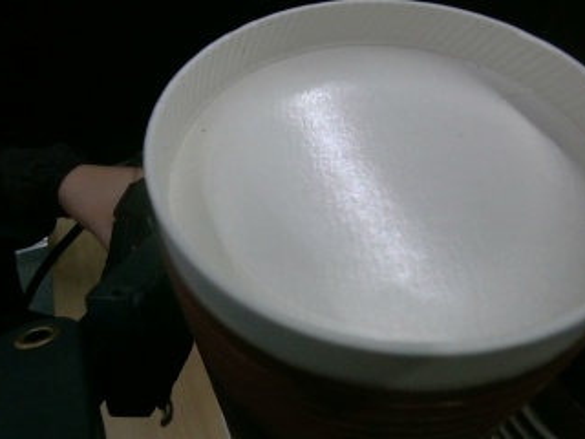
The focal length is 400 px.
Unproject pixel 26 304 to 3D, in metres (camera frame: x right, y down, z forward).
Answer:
(-0.327, 0.105, 0.514)

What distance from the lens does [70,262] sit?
530 millimetres

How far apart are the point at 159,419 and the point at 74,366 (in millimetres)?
400

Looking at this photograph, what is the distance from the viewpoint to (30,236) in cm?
40.8

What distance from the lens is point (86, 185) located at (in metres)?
0.370

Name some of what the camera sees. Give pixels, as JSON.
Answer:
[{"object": "cup", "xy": [393, 227]}]

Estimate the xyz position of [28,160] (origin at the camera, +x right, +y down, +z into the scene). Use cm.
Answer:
(-24.5, -5.6, 38.8)

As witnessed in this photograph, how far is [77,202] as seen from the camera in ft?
1.210

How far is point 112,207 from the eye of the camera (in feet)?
1.163

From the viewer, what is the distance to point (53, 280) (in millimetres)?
512

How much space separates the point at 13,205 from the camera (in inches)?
15.28

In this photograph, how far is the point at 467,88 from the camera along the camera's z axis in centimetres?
8.7
